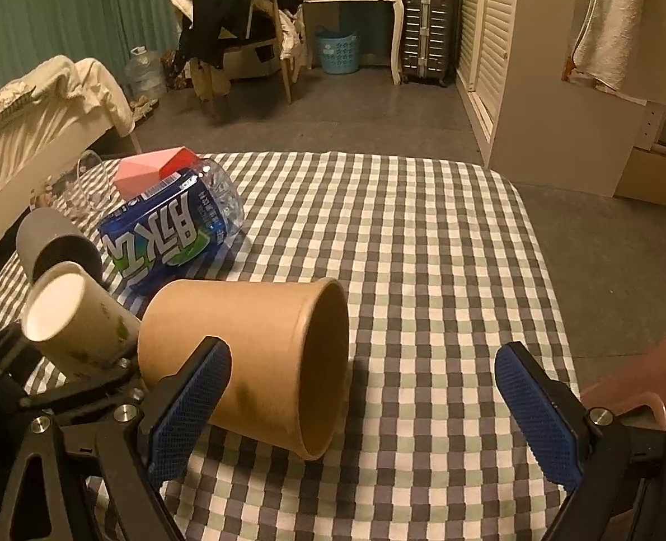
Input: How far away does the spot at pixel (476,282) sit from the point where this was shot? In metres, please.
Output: About 0.24m.
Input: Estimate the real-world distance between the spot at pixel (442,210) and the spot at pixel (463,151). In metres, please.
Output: About 1.26m.
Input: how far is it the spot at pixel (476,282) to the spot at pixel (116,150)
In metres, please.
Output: About 1.86m.
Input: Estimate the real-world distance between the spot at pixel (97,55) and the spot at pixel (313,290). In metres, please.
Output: About 3.71m.
